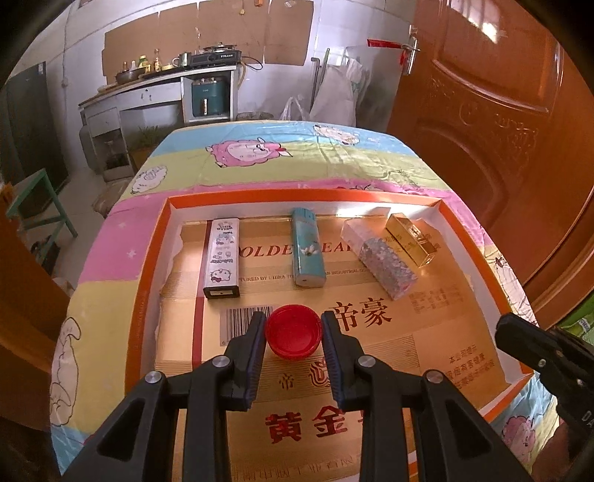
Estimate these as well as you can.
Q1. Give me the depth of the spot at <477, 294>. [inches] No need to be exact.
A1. about 7 in

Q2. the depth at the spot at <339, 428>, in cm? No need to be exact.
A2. about 11 cm

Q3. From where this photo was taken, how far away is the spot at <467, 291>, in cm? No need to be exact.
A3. about 18 cm

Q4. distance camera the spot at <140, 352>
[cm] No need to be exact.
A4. about 11 cm

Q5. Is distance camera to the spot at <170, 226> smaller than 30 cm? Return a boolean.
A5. true

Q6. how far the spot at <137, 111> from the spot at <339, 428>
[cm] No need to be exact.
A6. about 200 cm

